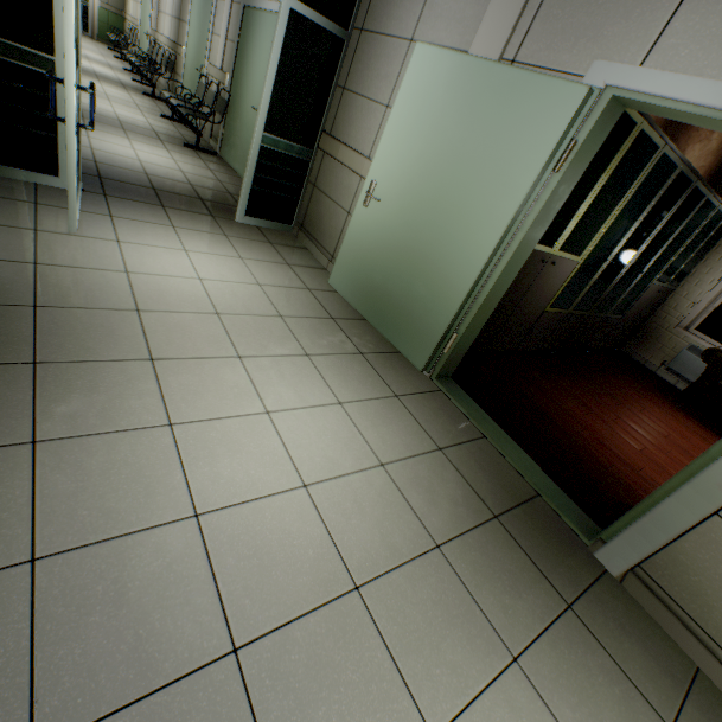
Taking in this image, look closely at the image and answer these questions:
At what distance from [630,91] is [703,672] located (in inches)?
116

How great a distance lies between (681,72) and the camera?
1.87 metres

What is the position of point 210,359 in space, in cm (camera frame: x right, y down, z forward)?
(-91, -1, 228)

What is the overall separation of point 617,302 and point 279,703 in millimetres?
5346

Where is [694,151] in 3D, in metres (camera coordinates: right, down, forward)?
(3.88, -2.45, 4.51)

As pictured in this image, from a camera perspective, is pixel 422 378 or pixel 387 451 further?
pixel 422 378

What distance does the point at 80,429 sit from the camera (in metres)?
1.61

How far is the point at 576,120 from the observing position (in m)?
2.19

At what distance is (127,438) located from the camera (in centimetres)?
166

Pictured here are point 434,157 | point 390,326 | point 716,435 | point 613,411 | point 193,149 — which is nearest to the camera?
point 434,157

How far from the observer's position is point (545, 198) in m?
2.38

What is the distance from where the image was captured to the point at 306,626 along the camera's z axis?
134 cm

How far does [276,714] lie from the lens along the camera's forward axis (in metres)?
1.13

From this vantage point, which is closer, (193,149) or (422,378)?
(422,378)

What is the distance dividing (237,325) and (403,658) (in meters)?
2.14

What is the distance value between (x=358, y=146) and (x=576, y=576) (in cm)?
387

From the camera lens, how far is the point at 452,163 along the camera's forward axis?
8.93 feet

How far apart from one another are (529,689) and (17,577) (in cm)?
184

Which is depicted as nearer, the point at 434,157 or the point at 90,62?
the point at 434,157

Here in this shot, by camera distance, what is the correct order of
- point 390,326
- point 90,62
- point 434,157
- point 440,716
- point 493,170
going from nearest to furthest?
point 440,716 → point 493,170 → point 434,157 → point 390,326 → point 90,62

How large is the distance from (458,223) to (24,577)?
2.87m

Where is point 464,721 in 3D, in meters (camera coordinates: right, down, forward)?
(0.35, 1.24, 1.30)

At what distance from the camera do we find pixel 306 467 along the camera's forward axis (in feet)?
6.27
